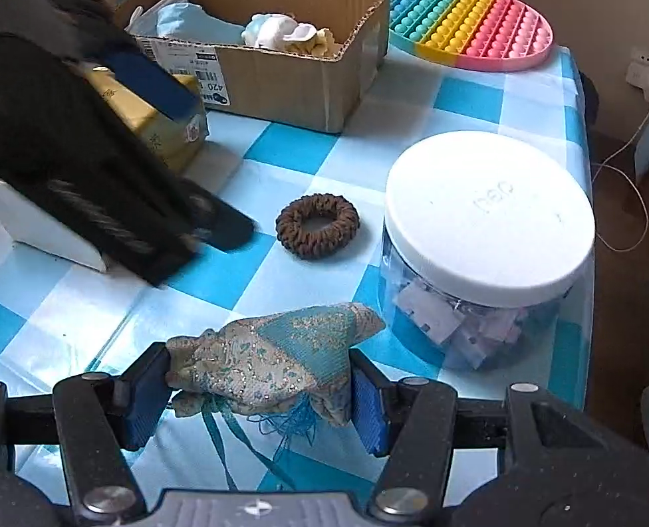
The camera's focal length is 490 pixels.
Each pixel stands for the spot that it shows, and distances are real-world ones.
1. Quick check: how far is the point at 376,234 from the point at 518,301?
About 122 mm.
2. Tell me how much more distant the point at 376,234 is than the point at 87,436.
About 221 mm.
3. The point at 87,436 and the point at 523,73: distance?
About 463 mm.
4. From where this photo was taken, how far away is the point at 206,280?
About 272 mm.
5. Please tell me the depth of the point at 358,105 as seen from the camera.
About 377 mm.
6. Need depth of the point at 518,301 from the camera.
About 183 mm.
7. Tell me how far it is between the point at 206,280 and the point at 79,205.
About 159 mm.
